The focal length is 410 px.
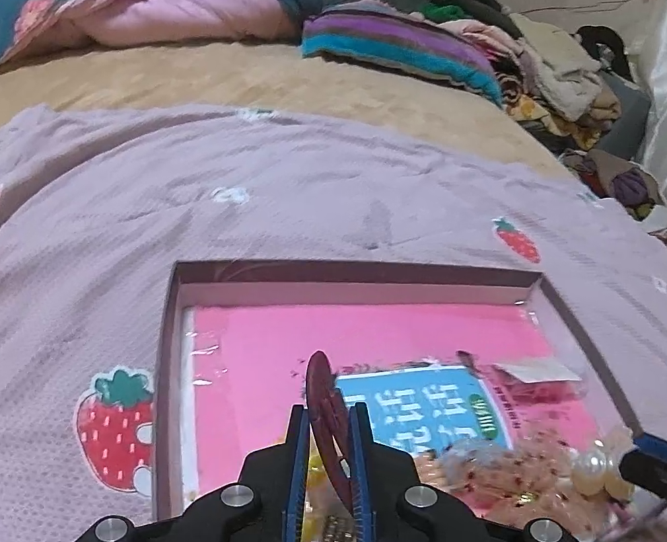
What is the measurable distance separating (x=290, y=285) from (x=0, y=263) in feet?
0.73

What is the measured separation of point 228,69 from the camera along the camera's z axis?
755 millimetres

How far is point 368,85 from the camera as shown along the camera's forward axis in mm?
835

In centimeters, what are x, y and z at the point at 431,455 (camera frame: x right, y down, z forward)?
(5.5, 10.1, 20.4)

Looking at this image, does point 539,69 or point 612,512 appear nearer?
point 612,512

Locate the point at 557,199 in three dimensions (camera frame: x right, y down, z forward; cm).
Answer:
(35.6, -12.4, 57.7)

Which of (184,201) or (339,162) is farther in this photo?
(339,162)

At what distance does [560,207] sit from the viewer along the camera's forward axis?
0.55m

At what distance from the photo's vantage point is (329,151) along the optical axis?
47.9cm

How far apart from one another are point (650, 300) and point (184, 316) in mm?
541

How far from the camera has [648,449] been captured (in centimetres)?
15.7

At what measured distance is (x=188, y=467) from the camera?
0.584 feet

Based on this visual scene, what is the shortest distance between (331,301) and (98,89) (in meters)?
0.64

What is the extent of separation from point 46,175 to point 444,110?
0.78m

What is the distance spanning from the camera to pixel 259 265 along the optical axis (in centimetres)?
25.9

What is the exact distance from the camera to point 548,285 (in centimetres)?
32.2

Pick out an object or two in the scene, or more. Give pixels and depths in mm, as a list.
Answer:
- shallow tray (553,301): 315 mm
- strawberry blanket (63,310): 221 mm

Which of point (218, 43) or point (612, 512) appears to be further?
point (218, 43)
